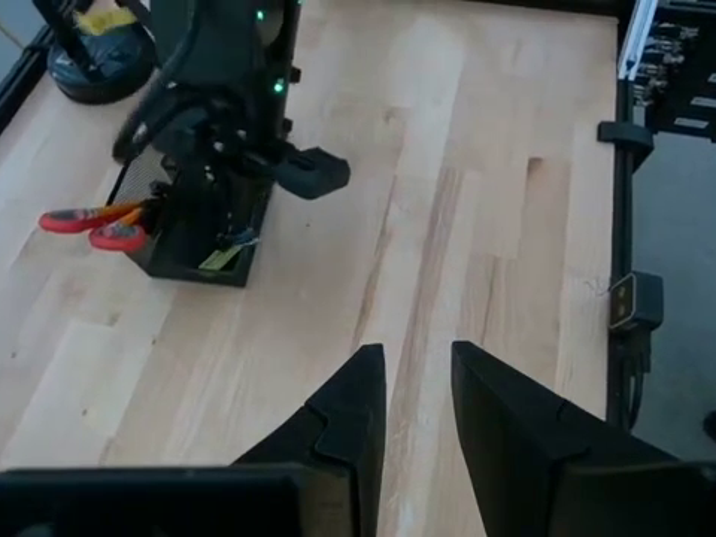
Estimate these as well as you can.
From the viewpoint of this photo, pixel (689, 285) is 53.9 inches away.
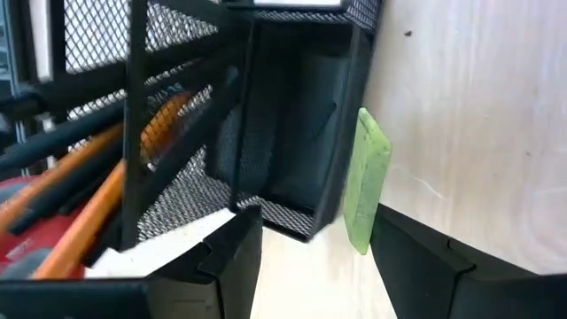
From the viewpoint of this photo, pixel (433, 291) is 2.6 inches away.
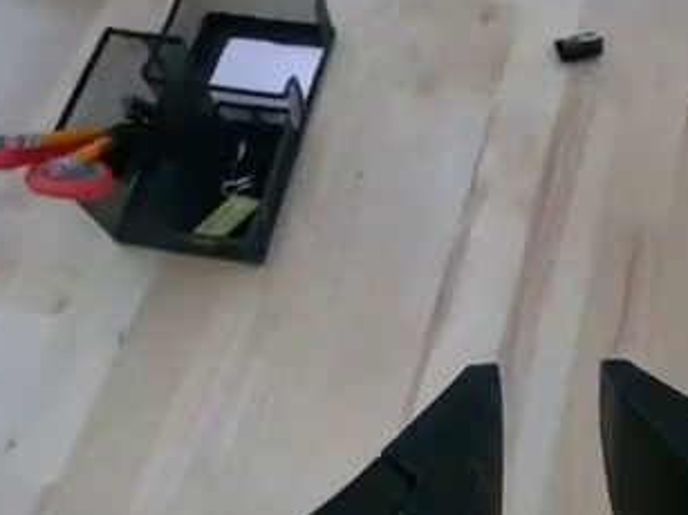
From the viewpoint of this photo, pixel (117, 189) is 18.5 inches away.
